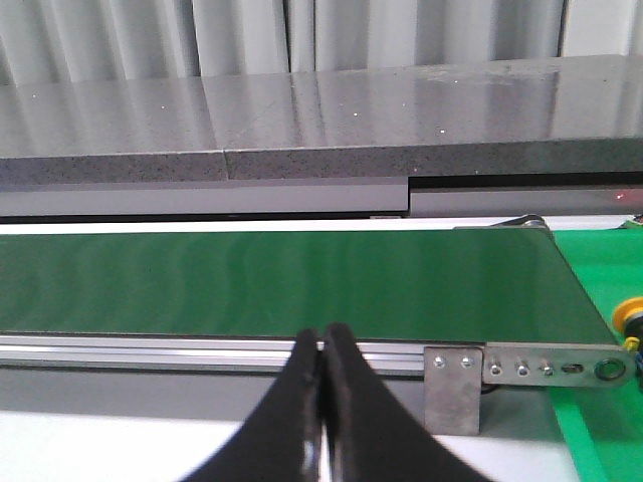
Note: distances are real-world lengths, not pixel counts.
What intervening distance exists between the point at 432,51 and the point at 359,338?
849mm

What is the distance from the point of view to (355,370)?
0.091 metres

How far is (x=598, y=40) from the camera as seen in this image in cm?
97.6

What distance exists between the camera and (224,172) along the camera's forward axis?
59.8 cm

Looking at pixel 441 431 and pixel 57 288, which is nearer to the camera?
pixel 441 431

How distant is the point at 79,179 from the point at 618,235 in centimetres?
61.0

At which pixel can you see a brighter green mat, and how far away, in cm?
(603,291), 43.7 cm

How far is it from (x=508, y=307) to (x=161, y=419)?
0.821 feet

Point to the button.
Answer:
(632, 319)

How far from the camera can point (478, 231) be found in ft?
1.355

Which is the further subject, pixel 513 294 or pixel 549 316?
pixel 513 294

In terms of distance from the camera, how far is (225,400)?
0.362 m

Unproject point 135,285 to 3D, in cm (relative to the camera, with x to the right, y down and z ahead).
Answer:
(-14.7, 4.3, 38.1)

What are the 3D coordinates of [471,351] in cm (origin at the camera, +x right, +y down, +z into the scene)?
(8.5, 7.1, 28.7)

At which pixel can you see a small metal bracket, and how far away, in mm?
(522, 369), 282 mm

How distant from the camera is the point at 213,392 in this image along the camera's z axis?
1.214ft

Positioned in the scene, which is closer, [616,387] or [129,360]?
[616,387]

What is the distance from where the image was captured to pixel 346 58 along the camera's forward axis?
1023mm

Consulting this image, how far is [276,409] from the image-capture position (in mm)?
80

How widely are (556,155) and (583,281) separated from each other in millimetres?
162
